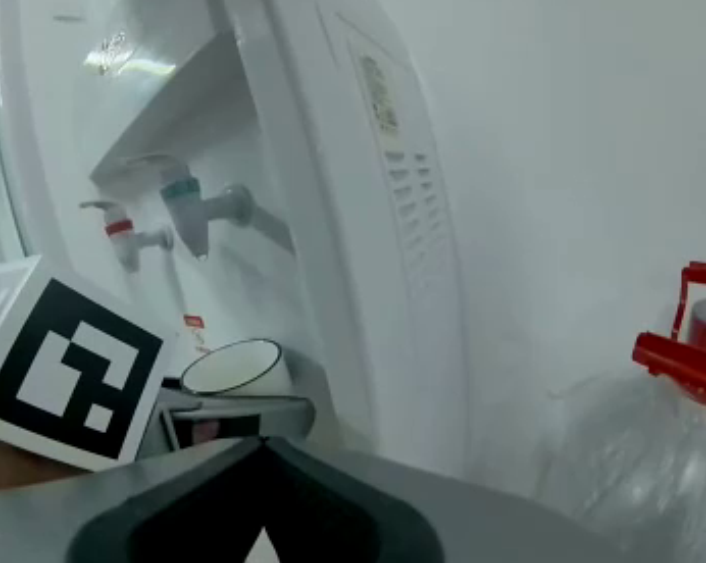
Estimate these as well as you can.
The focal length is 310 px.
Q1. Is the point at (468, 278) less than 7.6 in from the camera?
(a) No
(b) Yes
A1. (a)

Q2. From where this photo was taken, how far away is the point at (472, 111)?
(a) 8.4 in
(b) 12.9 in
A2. (b)

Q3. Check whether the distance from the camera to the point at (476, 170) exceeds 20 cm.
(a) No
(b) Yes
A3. (b)

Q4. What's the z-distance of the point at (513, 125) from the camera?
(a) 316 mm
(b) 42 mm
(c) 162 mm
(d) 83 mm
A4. (a)

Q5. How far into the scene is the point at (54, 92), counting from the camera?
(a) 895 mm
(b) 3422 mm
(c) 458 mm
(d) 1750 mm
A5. (c)

